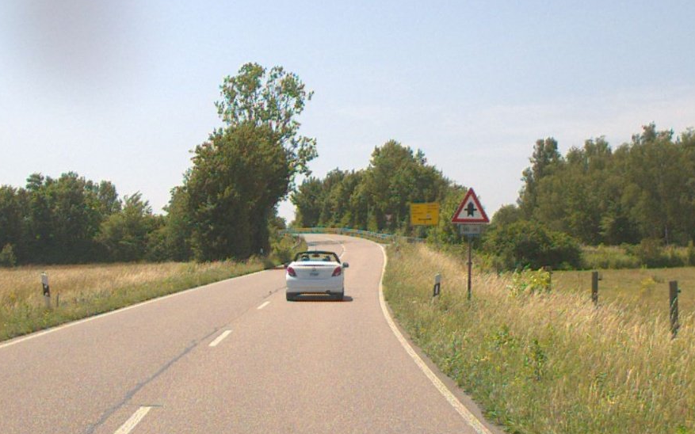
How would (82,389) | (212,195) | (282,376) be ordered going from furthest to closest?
(212,195), (282,376), (82,389)

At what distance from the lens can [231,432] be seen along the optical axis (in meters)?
11.2

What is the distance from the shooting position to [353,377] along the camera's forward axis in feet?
52.8

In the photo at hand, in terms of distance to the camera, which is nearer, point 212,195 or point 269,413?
point 269,413

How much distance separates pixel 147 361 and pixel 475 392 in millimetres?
5374

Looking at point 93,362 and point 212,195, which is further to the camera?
point 212,195

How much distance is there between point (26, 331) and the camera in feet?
76.0

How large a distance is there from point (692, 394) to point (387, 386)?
450 cm

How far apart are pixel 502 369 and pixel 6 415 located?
5.61 metres

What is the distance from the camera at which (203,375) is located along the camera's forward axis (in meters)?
16.1

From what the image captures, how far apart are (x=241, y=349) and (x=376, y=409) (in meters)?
7.49

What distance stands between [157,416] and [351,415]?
6.15ft

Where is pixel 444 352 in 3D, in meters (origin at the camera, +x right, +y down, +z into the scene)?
(1.37, 1.83, 18.19)

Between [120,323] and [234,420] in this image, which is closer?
[234,420]

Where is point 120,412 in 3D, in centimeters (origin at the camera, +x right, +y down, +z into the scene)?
(-220, 180, 1228)

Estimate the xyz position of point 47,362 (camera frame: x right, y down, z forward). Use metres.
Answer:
(-4.14, 1.92, 17.48)

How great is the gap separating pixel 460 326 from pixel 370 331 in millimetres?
2855

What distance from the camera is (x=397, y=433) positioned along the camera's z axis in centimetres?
1124

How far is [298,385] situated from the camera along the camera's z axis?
14988 millimetres

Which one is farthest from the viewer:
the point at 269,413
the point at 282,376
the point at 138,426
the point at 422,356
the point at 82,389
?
the point at 422,356

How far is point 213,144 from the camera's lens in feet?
255

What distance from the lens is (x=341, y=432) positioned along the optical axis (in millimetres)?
11264

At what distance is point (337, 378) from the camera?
51.8 ft
